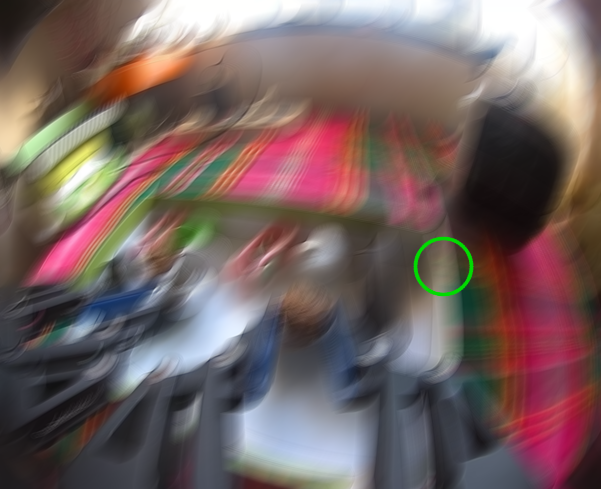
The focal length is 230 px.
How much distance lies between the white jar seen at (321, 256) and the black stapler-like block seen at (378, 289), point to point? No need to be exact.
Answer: 0.04 m.
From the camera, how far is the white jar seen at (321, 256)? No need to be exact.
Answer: 0.13 m.
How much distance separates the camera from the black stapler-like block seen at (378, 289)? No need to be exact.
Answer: 0.12 m.
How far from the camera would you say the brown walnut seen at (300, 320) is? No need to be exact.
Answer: 0.11 m.
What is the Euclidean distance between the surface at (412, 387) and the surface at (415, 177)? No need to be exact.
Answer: 0.24 m.
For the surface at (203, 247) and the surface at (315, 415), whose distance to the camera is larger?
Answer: The surface at (203, 247).
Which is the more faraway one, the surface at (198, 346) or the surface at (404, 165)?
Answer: The surface at (404, 165).
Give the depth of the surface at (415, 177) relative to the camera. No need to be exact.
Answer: 0.24 m.
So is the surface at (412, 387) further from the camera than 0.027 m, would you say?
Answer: Yes.
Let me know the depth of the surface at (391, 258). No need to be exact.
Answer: 0.13 m.
